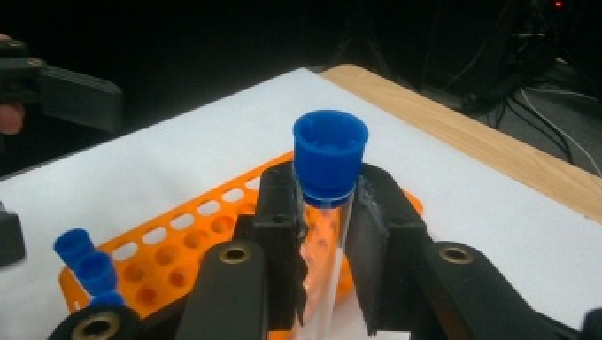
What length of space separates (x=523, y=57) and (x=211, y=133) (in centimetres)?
163.9

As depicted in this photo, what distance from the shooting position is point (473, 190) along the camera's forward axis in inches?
14.90

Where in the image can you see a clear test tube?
[321, 255]

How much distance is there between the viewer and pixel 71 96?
192 mm

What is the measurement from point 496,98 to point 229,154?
1.49 meters

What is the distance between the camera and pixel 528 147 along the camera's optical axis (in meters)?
0.46

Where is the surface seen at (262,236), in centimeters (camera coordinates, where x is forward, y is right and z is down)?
(7.4, -0.7, 1.3)

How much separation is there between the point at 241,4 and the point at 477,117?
104.9cm

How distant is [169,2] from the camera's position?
1.02 m

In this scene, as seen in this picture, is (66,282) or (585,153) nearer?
(66,282)

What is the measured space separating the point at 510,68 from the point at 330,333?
5.620 ft

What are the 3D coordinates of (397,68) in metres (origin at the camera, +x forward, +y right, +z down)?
(1.588, 0.390, -0.414)

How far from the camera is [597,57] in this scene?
5.051ft

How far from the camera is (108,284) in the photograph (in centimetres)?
16.9

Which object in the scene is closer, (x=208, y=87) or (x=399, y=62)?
(x=208, y=87)

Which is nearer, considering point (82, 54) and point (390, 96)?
point (390, 96)

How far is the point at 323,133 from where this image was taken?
0.07m

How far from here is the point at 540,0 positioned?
168.6 centimetres
